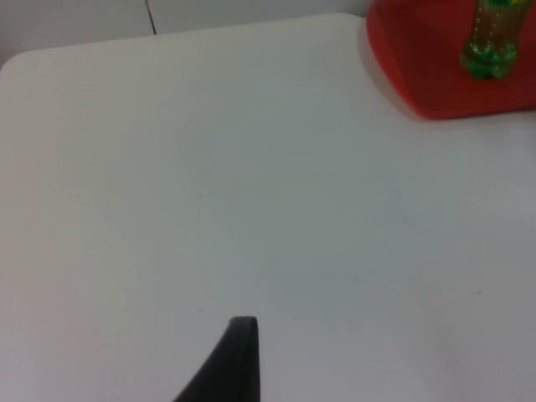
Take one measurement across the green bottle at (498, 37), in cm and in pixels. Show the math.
True size ≈ 5.4 cm
Edges: (471, 30), (518, 43)
Size in pixels = √((518 − 471)² + (43 − 30)²) = 49 px
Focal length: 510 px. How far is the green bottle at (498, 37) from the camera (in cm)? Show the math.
Distance = focal length × true size ÷ size in pixels = 510 × 5.4 ÷ 49 = 56.2 cm
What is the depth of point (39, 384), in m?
0.41
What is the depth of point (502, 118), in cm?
58.2
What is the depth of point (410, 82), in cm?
60.1
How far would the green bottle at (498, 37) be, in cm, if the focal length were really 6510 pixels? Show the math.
Distance = focal length × true size ÷ size in pixels = 6510 × 5.4 ÷ 49 = 717.4 cm
